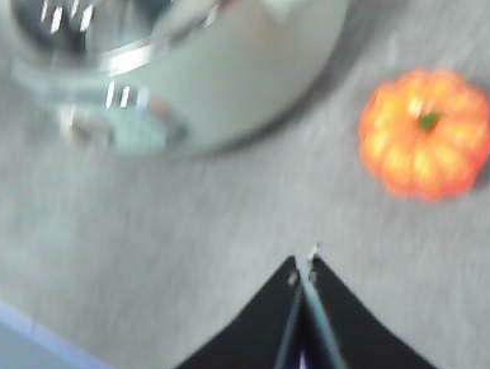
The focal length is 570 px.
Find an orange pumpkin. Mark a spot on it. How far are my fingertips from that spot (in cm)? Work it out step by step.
Where the fingertips would meet: at (302, 270), depth ~ 13.4 cm
Orange pumpkin: at (424, 129), depth ~ 34.2 cm
Ahead = object depth - fingertip depth = 34.2 - 13.4 = 20.8 cm
Right of the fingertips ~ 7.3 cm
Down from the fingertips ~ -4.4 cm
Straight-line distance = sqrt(ahead**2 + right**2 + down**2) = sqrt(20.8**2 + 7.3**2 + (-4.4)**2) = 22.5 cm
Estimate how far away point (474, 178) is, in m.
0.346
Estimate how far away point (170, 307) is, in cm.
40.7
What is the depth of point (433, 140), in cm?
34.0
